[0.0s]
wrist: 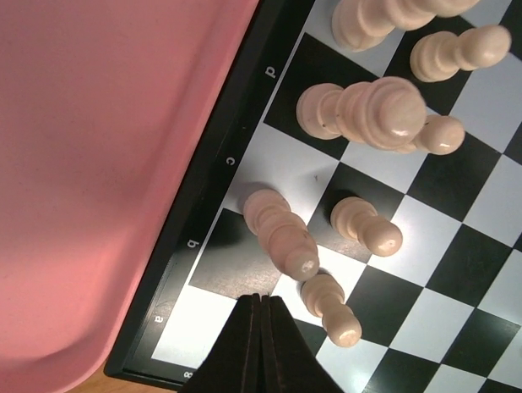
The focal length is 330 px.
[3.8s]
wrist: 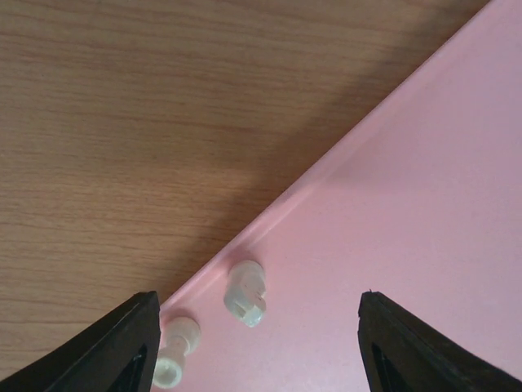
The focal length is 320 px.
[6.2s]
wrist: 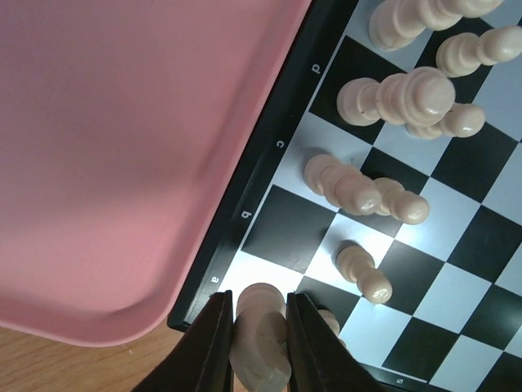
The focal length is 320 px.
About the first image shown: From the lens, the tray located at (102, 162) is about 11.4cm away.
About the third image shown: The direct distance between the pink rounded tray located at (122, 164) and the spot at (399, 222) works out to 12.2cm.
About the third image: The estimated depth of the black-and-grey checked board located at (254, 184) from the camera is 12.9cm.
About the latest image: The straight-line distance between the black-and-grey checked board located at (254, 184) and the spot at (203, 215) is 2.5cm.
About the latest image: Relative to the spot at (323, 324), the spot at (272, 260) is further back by 6.7cm.
